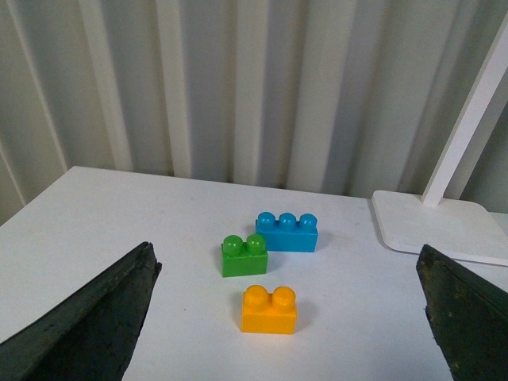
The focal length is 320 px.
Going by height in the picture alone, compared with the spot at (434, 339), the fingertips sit higher.
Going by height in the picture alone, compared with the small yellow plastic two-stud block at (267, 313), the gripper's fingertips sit higher.
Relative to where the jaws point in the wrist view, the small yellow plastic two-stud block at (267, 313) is 229 mm down.
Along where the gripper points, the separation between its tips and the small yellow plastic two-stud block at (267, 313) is 169 mm.
